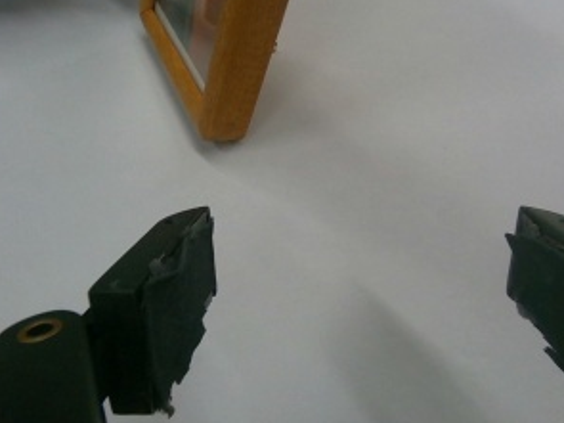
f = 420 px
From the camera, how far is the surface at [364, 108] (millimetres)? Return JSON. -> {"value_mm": 206}
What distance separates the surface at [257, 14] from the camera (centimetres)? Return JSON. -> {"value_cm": 15.6}
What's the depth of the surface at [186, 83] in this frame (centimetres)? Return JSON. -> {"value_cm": 20.3}
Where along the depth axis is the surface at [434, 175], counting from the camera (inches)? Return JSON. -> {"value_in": 7.0}
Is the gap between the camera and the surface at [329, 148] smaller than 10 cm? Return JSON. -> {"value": false}
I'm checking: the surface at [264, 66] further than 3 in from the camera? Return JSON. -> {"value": true}
